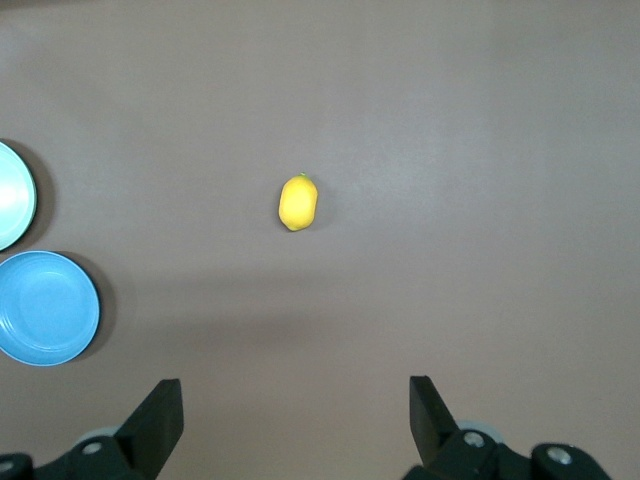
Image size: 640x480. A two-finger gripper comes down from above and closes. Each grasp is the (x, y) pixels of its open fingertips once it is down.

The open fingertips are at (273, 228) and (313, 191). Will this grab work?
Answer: No

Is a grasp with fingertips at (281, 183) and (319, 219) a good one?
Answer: Yes

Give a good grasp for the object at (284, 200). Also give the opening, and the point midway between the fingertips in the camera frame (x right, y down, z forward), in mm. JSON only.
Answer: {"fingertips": [[275, 198], [322, 206]], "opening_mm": 76, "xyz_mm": [-37, -62, 614]}

